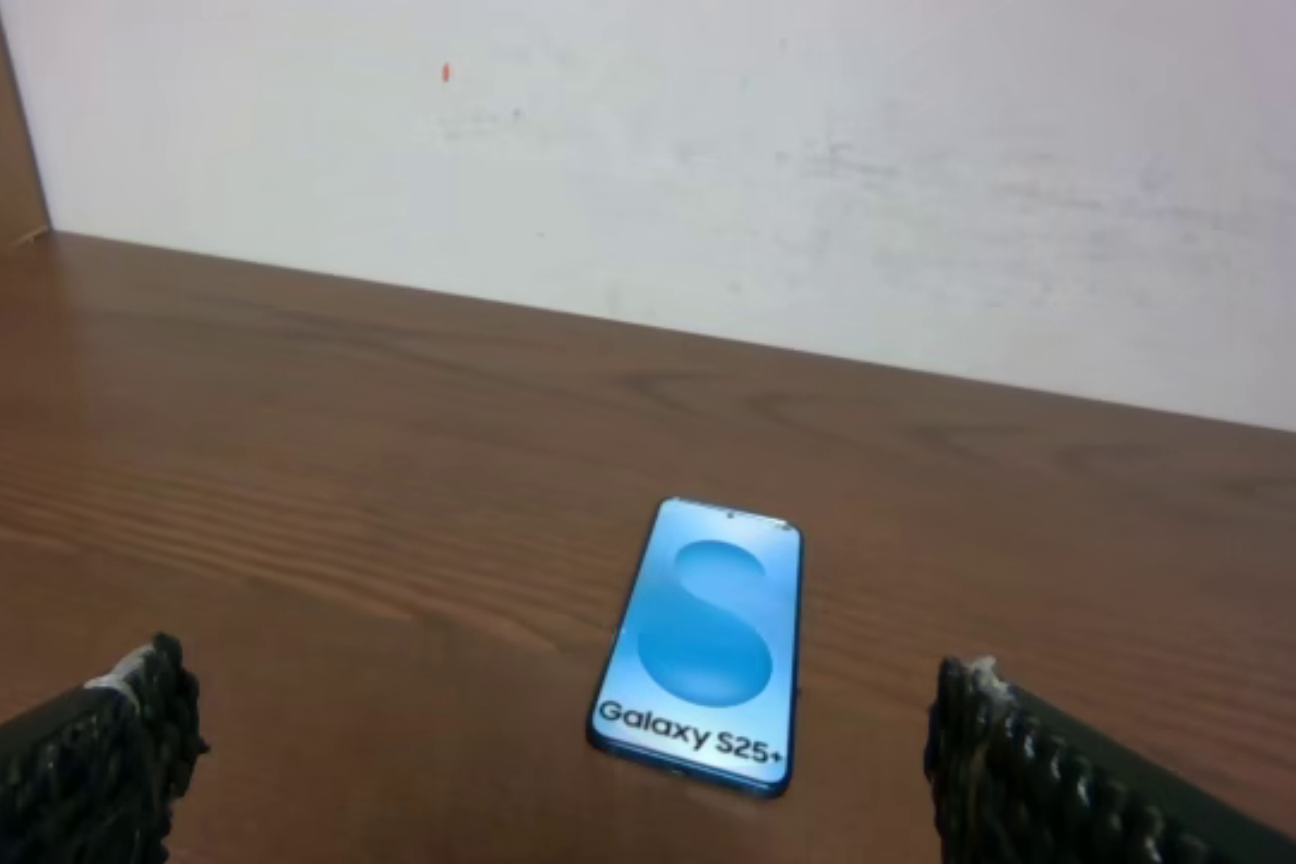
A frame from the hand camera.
- required jaw opening for the phone at (699, 675): 0.073 m.
